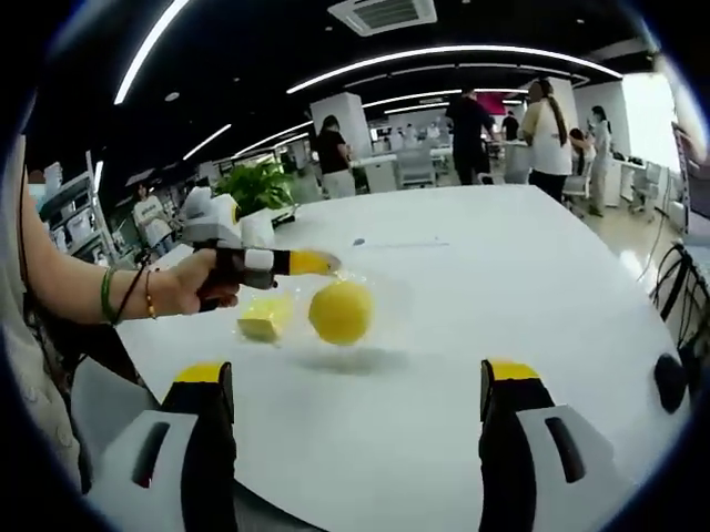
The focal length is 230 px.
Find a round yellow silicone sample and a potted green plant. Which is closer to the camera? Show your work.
Round yellow silicone sample: pixel (341, 309), depth ≈ 25.7 cm
Potted green plant: pixel (257, 187), depth ≈ 75.6 cm
Comparison: 25.7 < 75.6
Closer to the camera: round yellow silicone sample
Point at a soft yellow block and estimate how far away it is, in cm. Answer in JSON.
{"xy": [267, 316], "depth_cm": 36.5}
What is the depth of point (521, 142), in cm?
148.0
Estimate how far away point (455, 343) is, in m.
0.281
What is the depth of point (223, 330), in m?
0.418
